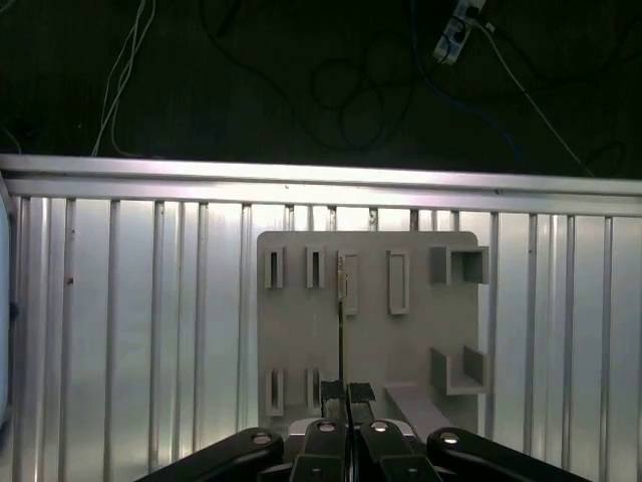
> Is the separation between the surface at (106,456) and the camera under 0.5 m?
yes
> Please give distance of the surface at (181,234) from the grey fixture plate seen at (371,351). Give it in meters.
0.207 m
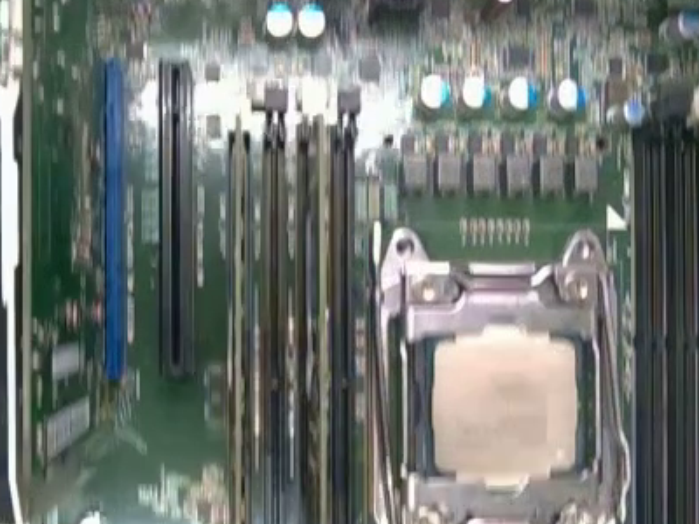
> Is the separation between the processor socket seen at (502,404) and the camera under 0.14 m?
no
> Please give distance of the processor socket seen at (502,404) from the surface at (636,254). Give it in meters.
0.064 m
